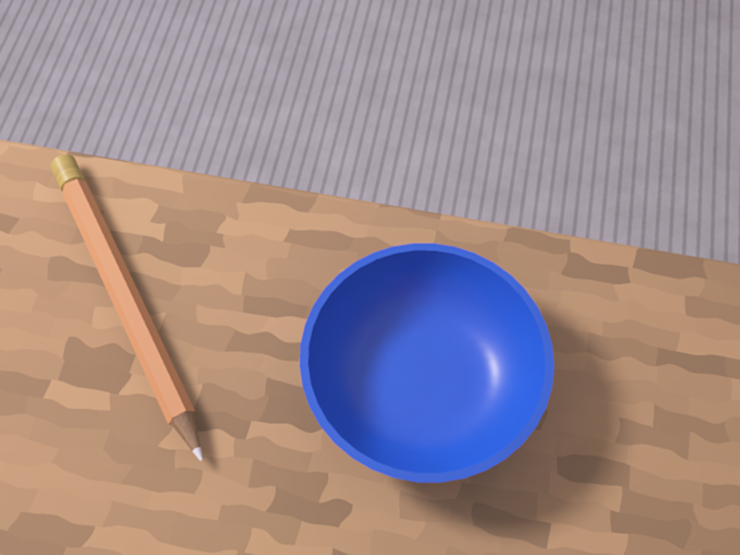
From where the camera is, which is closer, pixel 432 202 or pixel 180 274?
pixel 180 274

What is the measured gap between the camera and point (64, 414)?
325mm

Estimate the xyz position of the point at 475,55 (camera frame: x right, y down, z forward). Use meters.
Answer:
(0.189, -0.398, 1.552)

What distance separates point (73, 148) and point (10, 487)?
1249 mm

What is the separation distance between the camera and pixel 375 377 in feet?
1.070

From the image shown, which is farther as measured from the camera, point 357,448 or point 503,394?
point 503,394

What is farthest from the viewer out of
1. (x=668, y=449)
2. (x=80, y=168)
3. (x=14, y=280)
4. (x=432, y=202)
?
(x=432, y=202)

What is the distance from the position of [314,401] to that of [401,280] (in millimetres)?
62

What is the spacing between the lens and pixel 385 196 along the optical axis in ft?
4.676

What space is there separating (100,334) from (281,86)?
4.063 feet

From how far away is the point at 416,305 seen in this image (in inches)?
13.23

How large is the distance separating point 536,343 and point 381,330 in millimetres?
59

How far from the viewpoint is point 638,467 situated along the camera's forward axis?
315mm

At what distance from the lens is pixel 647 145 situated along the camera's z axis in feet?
4.810

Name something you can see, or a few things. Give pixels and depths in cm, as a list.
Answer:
- bowl (426,363): 32.9 cm

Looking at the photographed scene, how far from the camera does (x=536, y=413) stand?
296 mm

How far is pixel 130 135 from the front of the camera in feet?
4.855

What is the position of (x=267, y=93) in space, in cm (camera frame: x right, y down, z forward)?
(-17.9, -32.1, 151.6)
